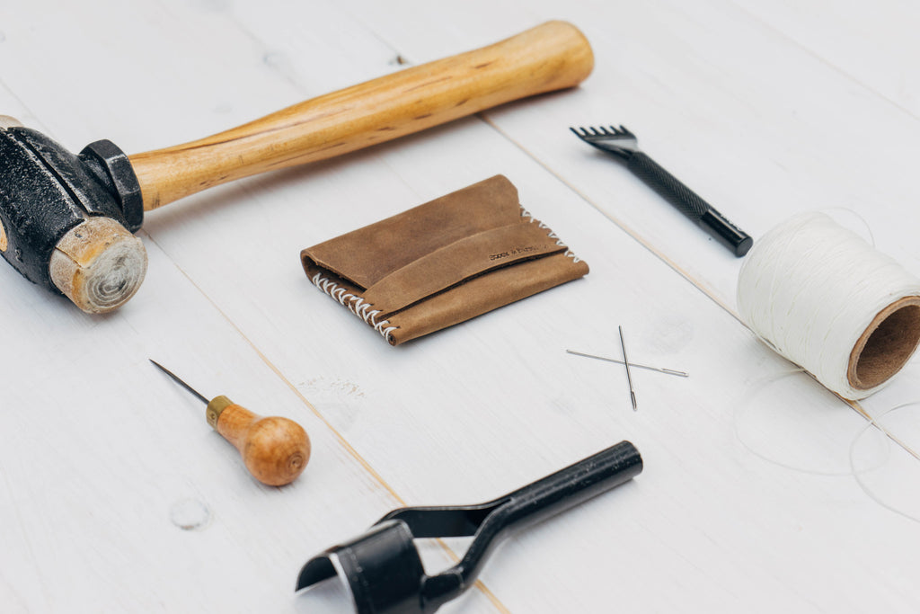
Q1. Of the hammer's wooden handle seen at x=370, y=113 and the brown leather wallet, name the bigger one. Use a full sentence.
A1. In reality, between the hammer's wooden handle seen at x=370, y=113 and the brown leather wallet, the bigger object is the hammer's wooden handle.

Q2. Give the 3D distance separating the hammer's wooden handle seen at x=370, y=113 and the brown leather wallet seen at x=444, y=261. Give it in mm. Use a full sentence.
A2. distance from the hammer's wooden handle seen at x=370, y=113 to the brown leather wallet seen at x=444, y=261 is roughly 81 millimeters

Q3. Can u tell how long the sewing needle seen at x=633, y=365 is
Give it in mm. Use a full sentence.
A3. Along its longest axis, the sewing needle seen at x=633, y=365 measures 45 millimeters.

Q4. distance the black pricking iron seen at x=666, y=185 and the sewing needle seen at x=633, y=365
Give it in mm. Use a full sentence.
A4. The distance of the black pricking iron seen at x=666, y=185 from the sewing needle seen at x=633, y=365 is about 98 millimeters.

